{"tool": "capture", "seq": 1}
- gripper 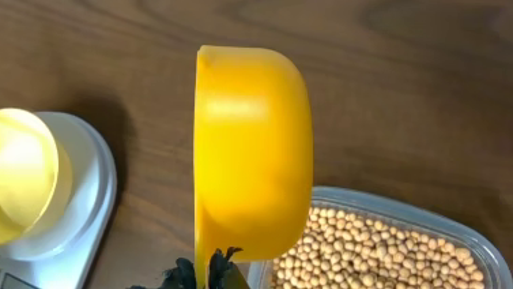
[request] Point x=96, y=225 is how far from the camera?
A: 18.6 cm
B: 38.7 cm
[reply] B
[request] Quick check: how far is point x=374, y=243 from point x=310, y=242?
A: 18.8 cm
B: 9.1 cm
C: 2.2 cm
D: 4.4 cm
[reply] D
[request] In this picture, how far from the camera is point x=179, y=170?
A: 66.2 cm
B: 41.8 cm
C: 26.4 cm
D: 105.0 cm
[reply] B
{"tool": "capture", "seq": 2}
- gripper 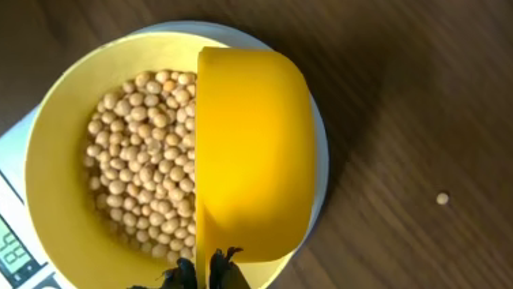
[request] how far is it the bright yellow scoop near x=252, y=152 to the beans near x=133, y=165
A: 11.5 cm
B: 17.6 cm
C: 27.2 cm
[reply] A
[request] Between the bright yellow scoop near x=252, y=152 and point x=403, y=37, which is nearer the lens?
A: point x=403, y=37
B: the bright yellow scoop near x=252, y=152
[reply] B
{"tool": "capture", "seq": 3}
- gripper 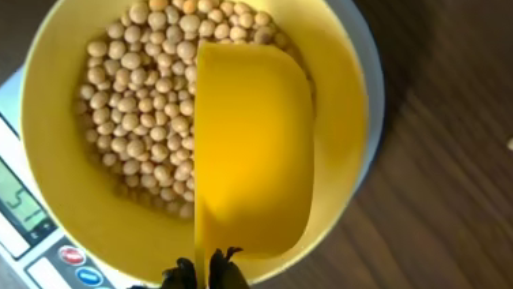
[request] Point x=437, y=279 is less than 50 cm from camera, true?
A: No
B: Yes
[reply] B
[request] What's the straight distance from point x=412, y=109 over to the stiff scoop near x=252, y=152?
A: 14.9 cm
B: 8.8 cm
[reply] A
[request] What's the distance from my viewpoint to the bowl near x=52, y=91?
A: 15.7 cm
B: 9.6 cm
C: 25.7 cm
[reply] A
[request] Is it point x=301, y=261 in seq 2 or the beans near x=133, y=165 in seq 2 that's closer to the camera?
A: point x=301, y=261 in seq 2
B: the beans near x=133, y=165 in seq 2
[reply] B
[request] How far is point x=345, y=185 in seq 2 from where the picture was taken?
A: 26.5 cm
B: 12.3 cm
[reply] A
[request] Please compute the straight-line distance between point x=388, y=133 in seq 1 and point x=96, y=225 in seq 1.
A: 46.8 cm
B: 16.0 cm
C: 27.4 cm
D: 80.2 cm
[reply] C
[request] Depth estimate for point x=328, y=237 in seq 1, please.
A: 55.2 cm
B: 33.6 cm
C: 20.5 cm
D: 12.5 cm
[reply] B
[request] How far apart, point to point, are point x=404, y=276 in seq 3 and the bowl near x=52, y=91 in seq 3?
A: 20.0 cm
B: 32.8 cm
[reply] A
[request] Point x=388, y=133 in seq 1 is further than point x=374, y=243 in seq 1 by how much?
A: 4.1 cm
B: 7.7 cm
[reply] B
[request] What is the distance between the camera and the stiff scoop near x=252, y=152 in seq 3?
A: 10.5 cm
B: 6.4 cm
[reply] A
